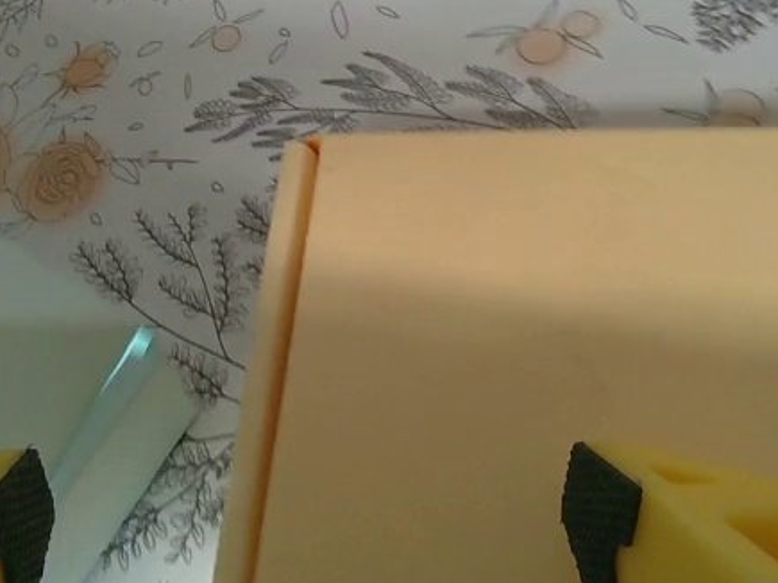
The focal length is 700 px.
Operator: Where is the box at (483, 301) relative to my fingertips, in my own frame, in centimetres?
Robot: right by 2.9 cm, up by 0.9 cm, forward by 2.9 cm
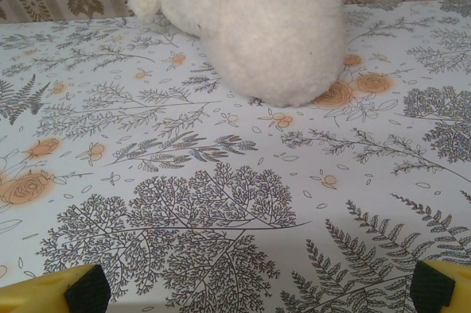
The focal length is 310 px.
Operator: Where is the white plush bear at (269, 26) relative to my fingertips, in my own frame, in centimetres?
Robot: right by 0.8 cm, up by 6.5 cm, forward by 14.5 cm
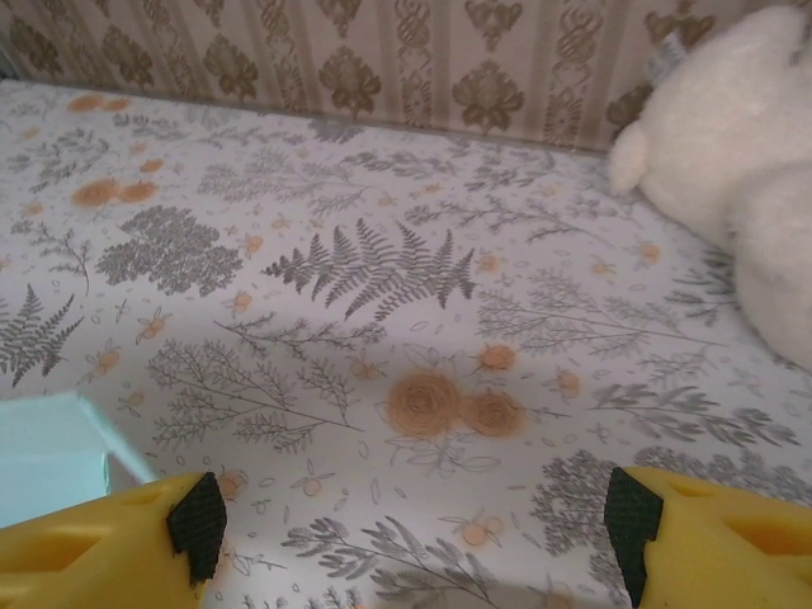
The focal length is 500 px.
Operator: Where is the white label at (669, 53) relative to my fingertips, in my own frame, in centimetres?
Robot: right by 17.8 cm, up by 8.5 cm, forward by 30.3 cm
